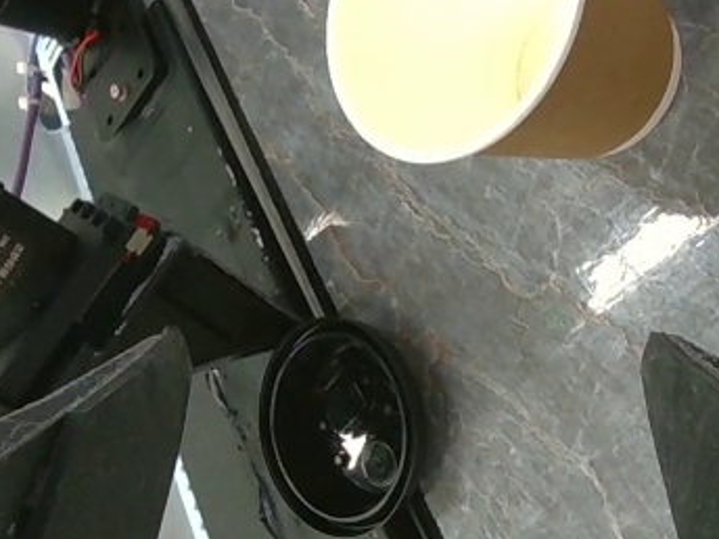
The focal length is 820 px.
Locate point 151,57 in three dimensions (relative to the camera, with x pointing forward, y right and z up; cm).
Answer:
(47.6, -11.9, 12.2)

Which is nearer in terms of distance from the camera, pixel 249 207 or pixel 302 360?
pixel 302 360

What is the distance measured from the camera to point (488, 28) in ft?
0.911

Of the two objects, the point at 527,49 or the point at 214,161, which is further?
the point at 214,161

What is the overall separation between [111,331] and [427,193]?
0.135 meters

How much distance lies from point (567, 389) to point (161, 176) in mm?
281

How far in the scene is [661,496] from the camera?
0.868 ft

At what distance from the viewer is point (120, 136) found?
1.668 ft

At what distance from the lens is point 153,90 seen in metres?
0.484

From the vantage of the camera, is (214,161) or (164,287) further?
(214,161)

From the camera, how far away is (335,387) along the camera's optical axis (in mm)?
360

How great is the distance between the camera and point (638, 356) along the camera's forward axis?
27.1cm

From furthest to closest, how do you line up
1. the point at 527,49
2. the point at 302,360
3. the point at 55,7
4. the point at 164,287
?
the point at 55,7 > the point at 302,360 > the point at 164,287 > the point at 527,49

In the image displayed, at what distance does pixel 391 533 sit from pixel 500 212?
144 mm

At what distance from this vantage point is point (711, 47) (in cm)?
25.6

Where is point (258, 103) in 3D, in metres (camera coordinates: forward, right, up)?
(0.422, -0.051, 0.085)

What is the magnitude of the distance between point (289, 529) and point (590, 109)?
25.3cm

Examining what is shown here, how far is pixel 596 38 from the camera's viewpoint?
0.202 meters

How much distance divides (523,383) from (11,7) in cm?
37.2

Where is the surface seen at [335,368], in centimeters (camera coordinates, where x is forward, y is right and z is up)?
(35.9, -1.0, -4.3)

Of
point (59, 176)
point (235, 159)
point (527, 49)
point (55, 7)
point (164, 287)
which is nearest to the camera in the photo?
point (527, 49)

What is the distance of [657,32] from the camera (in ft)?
0.801

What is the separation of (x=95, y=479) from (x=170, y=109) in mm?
389
